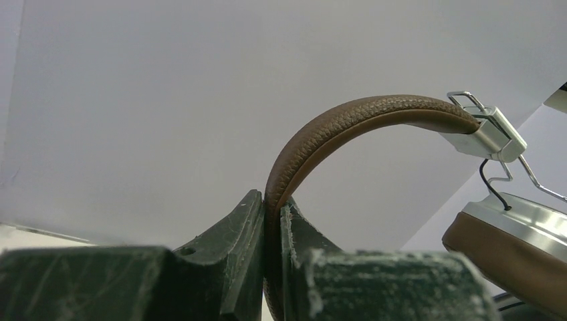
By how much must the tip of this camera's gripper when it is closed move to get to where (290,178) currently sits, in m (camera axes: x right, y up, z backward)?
(0.009, 0.011, 0.029)

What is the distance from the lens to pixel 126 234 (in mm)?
814

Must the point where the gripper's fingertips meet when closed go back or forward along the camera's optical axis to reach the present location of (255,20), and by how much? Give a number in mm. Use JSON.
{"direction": "forward", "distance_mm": 422}

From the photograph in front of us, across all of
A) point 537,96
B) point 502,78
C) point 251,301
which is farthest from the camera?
point 537,96

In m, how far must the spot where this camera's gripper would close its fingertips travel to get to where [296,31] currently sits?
0.53

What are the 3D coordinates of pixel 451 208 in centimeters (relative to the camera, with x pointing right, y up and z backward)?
(56.5, -14.7, -95.6)

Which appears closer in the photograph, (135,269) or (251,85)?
(135,269)

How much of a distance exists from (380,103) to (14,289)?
0.12 meters

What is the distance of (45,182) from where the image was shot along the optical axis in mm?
687

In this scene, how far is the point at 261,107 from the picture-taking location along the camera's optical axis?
67.6 cm

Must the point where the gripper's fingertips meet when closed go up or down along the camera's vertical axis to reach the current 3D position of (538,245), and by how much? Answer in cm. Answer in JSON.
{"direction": "down", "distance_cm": 2.2}

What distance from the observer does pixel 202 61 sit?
0.60 metres

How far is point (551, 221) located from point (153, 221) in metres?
0.84

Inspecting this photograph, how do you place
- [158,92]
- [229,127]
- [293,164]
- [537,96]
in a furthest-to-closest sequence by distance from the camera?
[537,96]
[229,127]
[158,92]
[293,164]

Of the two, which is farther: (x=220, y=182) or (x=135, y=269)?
(x=220, y=182)

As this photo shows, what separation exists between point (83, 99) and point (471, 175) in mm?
1092

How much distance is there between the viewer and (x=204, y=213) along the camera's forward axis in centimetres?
82.3

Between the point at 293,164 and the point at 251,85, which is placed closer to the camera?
the point at 293,164

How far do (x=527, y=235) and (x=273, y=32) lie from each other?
0.56 meters

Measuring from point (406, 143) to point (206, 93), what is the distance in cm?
54.8

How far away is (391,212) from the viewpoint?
95.4cm

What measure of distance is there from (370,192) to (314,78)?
1.352 feet

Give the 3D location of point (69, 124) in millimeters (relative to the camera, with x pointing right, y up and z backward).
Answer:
(-464, 86, -624)

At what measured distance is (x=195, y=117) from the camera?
2.176 feet

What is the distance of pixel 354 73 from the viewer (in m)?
0.67

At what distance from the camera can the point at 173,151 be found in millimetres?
700

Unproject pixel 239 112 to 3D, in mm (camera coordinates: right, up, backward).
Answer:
(-98, 121, -674)
